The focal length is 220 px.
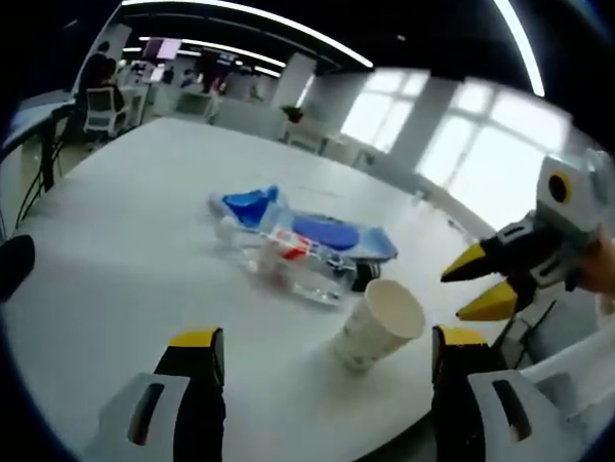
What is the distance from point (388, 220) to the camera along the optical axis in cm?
68.8

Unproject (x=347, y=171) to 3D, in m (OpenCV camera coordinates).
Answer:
(0.214, -0.316, 1.123)

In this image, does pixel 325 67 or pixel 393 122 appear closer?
pixel 393 122

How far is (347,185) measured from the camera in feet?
2.815

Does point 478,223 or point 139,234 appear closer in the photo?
point 139,234

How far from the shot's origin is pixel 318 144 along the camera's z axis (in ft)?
10.470

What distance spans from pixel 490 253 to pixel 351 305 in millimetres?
187

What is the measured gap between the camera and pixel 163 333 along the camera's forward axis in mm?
145

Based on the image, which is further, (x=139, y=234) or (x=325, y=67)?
(x=325, y=67)

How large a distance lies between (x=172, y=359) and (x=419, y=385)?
0.853 ft

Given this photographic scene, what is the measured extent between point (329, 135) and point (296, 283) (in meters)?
3.388

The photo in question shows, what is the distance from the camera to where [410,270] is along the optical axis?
0.434m

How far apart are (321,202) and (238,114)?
108.1 centimetres

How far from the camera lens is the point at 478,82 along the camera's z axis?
1706 mm

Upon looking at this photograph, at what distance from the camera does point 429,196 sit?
2476mm

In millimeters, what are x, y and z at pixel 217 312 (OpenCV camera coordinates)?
(-90, 79, 191)

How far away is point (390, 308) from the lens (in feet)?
0.573
